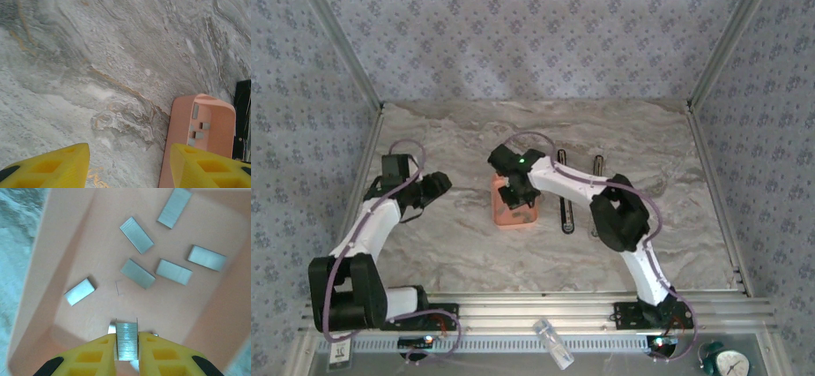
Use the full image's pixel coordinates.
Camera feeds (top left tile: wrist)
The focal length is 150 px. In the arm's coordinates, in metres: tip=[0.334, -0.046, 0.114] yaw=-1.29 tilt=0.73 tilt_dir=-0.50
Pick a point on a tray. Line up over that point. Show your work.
Tray: at (180, 129)
Spot straight below the gripper: (83, 127)
Gap right in the image ≈ 0.134 m
Gap up in the image ≈ -0.011 m
Image right, in the arm's axes = (cos(yaw), sin(yaw)) = (cos(-1.29), sin(-1.29)) = (0.277, -0.961)
Image up, in the arm's axes = (-sin(yaw), cos(yaw)) = (0.961, 0.277)
Move = gap right × image right + gap up × image up = 0.134 × (0.277, -0.961) + (-0.011) × (0.961, 0.277) = (0.027, -0.132) m
Target = tip + move = (0.334, -0.046) + (0.027, -0.132) = (0.361, -0.178) m
Length of the move = √(0.027² + (-0.132)²) = 0.135 m
Already lined up (within 0.02 m)? 0.135 ≥ 0.02, so no
